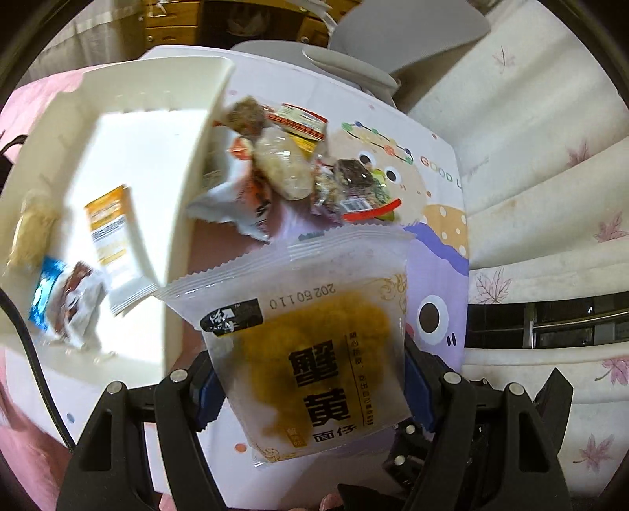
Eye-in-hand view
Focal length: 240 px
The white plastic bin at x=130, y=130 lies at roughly 21 centimetres from the camera.
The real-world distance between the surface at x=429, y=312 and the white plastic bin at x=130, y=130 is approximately 46 centimetres.
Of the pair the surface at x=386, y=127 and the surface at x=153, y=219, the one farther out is the surface at x=386, y=127.
